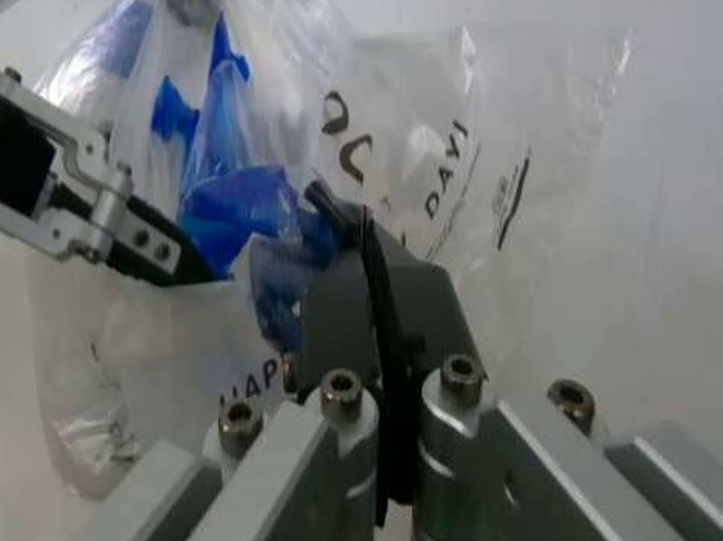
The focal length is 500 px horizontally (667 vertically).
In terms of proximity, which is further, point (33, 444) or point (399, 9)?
point (33, 444)

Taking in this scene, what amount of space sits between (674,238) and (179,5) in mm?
441

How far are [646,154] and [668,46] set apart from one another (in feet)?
0.213

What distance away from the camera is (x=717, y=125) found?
431 mm

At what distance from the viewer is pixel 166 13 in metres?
0.395

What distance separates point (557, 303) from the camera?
0.465 meters

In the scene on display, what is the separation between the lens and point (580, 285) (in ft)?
1.514

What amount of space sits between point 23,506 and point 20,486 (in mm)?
19

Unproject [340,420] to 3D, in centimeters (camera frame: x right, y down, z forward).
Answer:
(-0.4, 2.0, 8.8)

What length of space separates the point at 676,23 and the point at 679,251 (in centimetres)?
14.1

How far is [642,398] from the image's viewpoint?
0.479 metres

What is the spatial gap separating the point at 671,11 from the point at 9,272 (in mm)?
637

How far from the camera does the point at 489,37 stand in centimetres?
42.4

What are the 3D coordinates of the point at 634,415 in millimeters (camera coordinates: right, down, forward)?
(247, 99, 483)

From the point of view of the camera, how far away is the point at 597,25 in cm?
41.9

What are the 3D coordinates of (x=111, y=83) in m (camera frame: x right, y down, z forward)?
(-0.219, -0.122, 0.414)

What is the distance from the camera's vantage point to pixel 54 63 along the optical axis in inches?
17.39

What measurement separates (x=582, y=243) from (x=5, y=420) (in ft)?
1.999

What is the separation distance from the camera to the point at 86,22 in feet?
1.429
